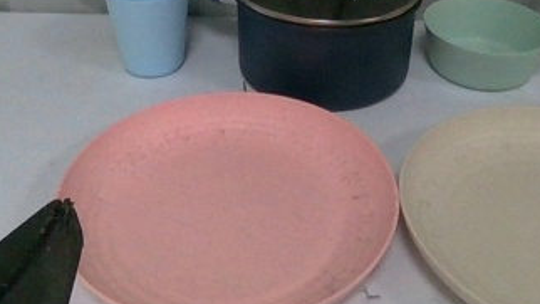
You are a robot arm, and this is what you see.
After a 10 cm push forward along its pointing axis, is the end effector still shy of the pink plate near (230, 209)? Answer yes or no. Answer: Yes.
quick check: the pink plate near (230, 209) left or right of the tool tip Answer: left
